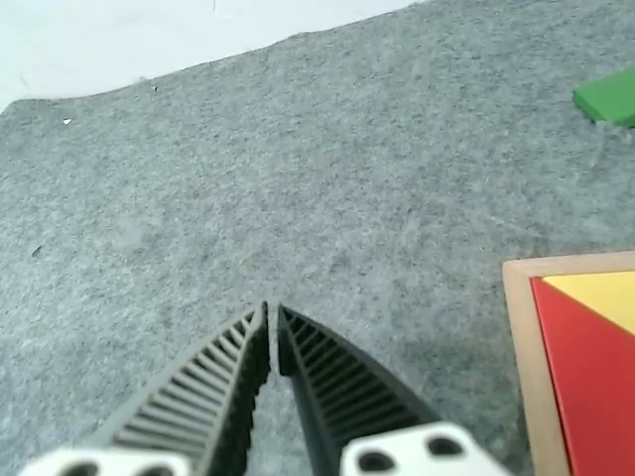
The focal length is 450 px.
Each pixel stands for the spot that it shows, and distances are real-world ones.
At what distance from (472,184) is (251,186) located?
0.131m

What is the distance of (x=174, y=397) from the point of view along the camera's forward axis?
91mm

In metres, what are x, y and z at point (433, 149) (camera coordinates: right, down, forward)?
(0.064, -0.051, 0.246)

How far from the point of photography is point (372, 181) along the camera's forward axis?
0.247 meters

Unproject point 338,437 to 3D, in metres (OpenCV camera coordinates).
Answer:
(0.004, 0.036, 0.082)

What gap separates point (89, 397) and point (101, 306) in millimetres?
54

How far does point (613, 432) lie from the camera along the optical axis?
0.472ft

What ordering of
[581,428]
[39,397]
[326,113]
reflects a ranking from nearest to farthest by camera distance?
[581,428] < [39,397] < [326,113]

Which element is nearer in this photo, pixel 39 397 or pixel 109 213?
pixel 39 397

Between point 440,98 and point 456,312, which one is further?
point 440,98

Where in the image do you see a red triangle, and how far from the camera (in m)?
(596, 376), 0.155 m

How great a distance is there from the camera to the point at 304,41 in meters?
0.363

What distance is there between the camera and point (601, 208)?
19.3 cm

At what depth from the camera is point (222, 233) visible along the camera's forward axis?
0.868ft

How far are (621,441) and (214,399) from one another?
0.132 metres

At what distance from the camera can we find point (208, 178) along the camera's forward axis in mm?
300

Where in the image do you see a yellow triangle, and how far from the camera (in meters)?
(606, 292), 0.170 meters

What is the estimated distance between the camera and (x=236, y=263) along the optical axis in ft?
0.810

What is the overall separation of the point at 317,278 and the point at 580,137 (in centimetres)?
14.5
